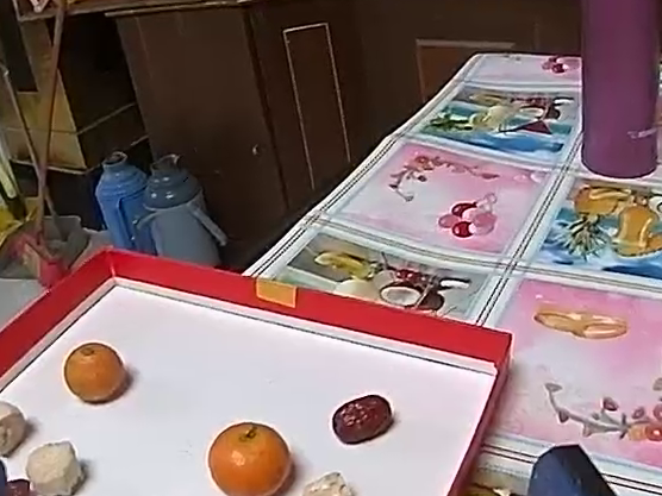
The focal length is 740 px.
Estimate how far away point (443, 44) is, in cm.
149.6
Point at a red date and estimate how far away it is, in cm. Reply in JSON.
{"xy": [363, 420], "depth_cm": 33.1}
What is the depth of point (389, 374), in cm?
37.6
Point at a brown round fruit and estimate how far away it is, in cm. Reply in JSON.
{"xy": [92, 371], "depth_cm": 37.4}
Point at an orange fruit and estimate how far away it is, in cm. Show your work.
Position in the image: (250, 463)
Opposite edges: (221, 433), (280, 492)
Apparent size = √((280 − 221)² + (492 − 433)²) = 83 px
Physical size ≈ 3.6 cm
Depth = focal length × physical size / apparent size = 740 × 3.6 / 83 = 32.1 cm
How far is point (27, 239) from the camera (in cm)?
221.5
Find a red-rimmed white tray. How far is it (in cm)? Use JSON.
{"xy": [217, 350], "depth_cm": 41.0}
